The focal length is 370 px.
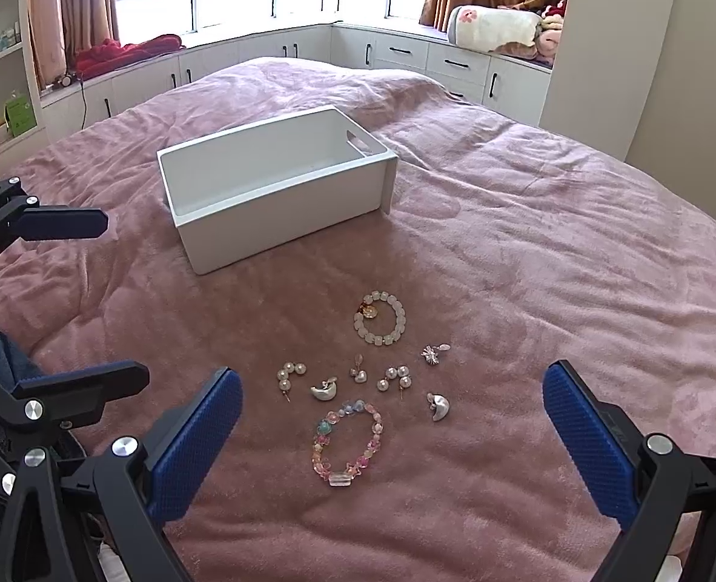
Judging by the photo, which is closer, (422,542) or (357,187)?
(422,542)

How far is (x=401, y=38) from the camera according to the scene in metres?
1.689

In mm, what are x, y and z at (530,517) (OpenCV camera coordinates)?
(145, 205, 259)

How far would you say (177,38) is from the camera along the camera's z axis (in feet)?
4.219

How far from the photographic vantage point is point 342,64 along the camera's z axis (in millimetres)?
2015

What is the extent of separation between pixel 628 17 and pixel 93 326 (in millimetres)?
1602

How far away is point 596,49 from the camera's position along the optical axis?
2.962 ft

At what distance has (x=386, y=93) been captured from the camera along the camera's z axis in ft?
2.592

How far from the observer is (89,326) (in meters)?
0.373

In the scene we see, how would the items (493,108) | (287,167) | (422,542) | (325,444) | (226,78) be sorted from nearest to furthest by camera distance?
(422,542), (325,444), (287,167), (226,78), (493,108)

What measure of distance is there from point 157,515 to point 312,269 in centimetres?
40.0

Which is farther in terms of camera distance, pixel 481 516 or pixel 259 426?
pixel 259 426

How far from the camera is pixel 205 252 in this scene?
1.357 ft

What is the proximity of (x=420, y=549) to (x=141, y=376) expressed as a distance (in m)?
0.260

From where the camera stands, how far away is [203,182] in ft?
1.670

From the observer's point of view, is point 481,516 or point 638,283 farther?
point 638,283

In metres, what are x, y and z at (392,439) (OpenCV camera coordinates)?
(0.030, 0.140, 0.330)

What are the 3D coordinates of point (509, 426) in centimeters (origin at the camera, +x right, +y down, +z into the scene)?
(14.2, 13.4, 32.1)

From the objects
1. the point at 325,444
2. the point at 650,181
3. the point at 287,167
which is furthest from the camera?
the point at 650,181

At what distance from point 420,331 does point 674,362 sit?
336mm

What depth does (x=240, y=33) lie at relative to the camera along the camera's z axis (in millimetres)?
1568

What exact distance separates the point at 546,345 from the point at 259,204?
364mm

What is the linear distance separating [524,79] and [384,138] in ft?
4.029
